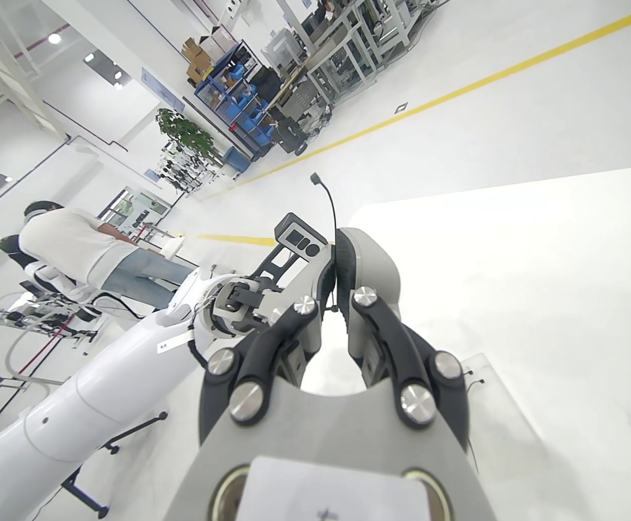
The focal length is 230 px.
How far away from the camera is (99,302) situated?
233.4 centimetres

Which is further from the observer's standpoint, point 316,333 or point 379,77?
point 379,77

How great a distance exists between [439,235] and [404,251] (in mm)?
74

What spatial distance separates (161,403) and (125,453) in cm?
46.1

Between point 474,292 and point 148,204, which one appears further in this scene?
point 148,204

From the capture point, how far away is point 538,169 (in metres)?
1.013

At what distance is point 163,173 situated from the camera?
19.559ft

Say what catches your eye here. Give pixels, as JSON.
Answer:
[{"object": "zip tie", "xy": [332, 210]}]

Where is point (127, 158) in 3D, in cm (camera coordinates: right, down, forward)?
(-453.0, -251.3, 572.9)

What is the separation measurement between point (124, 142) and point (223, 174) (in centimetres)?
242.0

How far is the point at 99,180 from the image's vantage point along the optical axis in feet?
18.418

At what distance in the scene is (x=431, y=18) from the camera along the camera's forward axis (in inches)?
108.23

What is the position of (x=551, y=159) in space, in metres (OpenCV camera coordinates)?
(1.187, -0.504, 0.986)

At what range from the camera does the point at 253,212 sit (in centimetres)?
347.8

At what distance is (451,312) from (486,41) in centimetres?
284.7

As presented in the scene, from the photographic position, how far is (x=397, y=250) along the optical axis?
46.1cm

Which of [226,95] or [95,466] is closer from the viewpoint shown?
[95,466]

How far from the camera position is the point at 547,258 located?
0.282 meters
